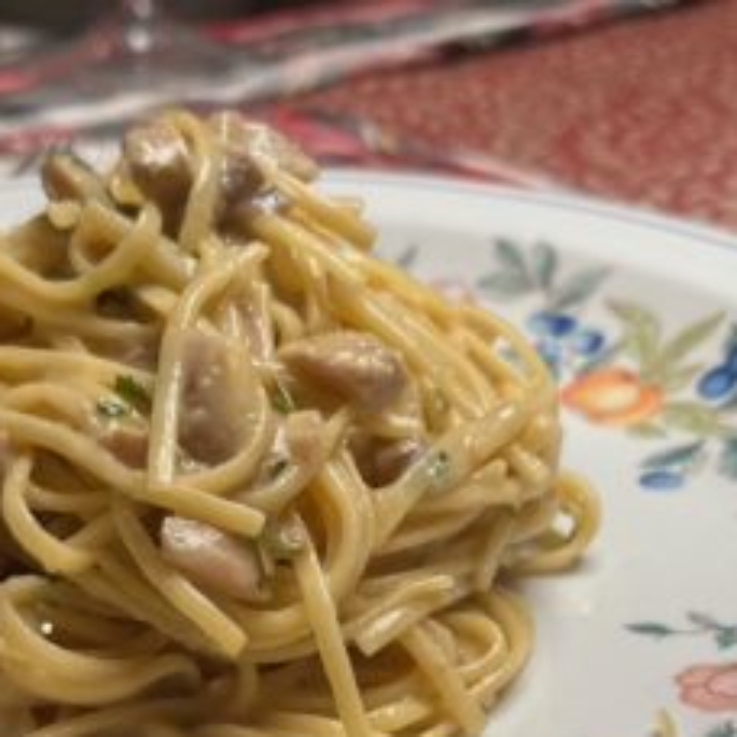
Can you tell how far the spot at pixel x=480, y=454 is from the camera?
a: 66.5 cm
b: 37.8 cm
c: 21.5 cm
b
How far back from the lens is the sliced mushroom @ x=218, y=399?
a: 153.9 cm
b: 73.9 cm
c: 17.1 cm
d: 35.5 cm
d
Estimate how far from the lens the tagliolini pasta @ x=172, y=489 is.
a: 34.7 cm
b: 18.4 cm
a
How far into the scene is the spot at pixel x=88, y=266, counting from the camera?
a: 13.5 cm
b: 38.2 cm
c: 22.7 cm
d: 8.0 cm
b
